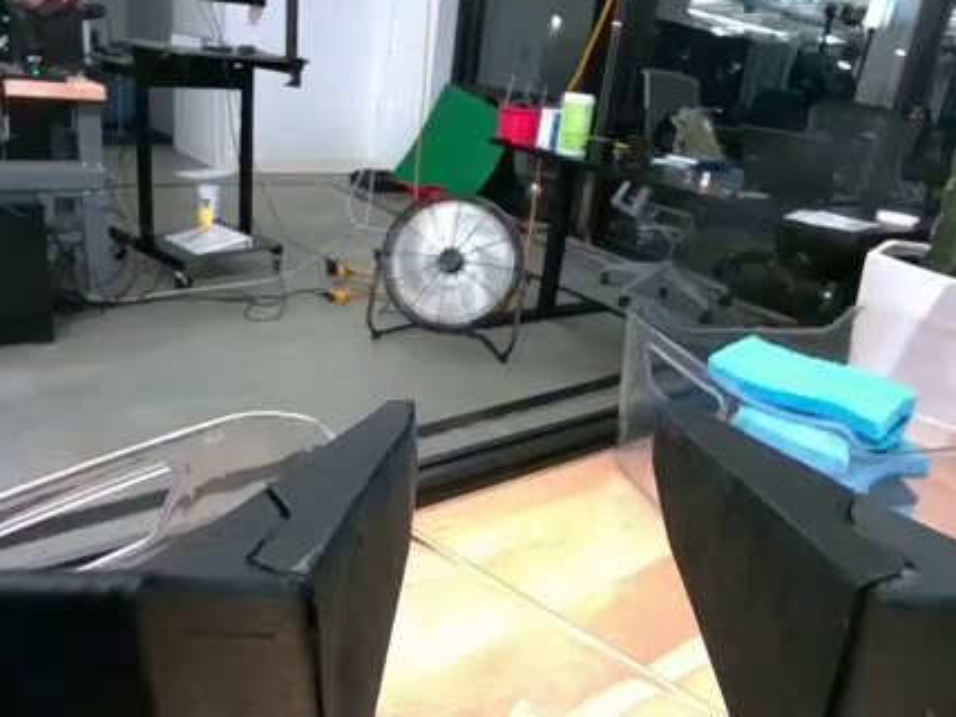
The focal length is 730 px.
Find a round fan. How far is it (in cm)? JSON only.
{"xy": [450, 244], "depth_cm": 241.1}
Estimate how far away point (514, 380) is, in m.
2.302
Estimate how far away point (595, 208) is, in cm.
350.0
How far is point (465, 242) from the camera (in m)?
2.402
